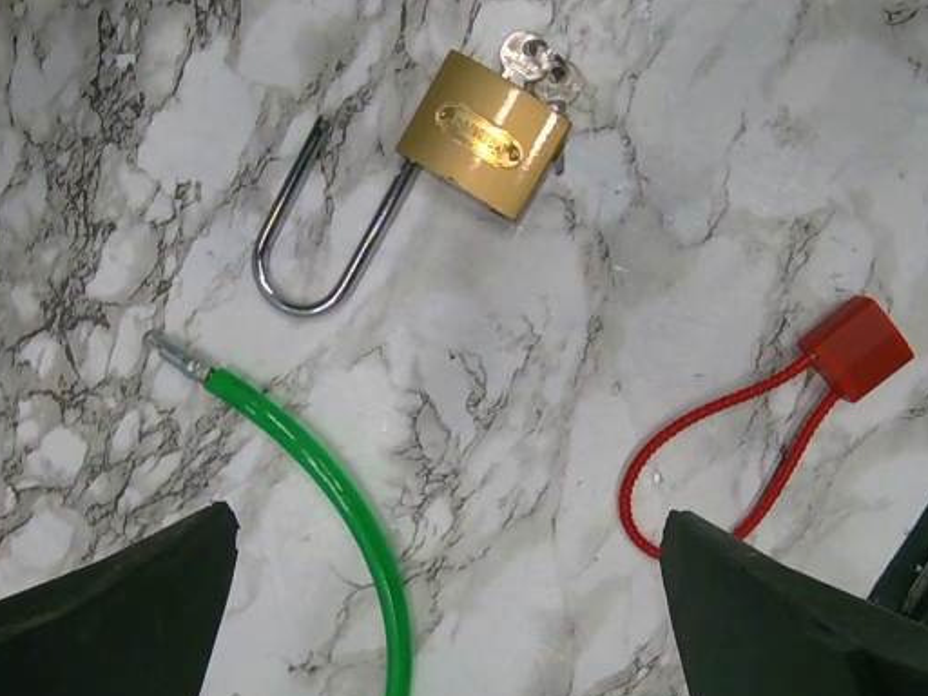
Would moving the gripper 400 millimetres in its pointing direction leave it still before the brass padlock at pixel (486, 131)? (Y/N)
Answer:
N
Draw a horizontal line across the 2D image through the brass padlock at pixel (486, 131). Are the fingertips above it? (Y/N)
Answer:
N
